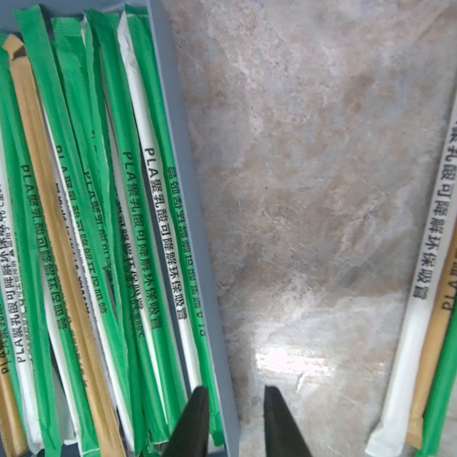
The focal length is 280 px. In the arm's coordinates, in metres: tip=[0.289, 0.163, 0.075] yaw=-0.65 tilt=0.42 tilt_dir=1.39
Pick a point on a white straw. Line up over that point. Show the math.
White straw: at (435, 255)
Going straight down, the gripper lands at: (271, 331)
Gap right in the picture ≈ 0.079 m
Gap up in the picture ≈ 0.044 m
Picture right, in the arm's axes = (cos(yaw), sin(yaw)) = (cos(-0.65), sin(-0.65)) = (0.796, -0.605)
Picture up, in the arm's axes = (-sin(yaw), cos(yaw)) = (0.605, 0.796)
Move = gap right · picture right + gap up · picture up = 0.079 · (0.796, -0.605) + 0.044 · (0.605, 0.796) = (0.090, -0.013) m
Goal = tip + move = (0.289, 0.163) + (0.090, -0.013) = (0.379, 0.150) m
Distance to move = √(0.090² + (-0.013)²) = 0.091 m
Lined up already (within 0.02 m)? 0.091 ≥ 0.02, so no
